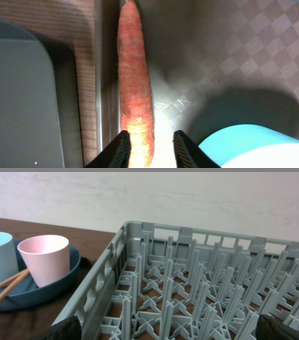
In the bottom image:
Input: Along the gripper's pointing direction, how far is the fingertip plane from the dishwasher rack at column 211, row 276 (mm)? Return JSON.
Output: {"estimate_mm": 314}
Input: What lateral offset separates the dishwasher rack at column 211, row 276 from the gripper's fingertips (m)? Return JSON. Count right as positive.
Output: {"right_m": 0.111}
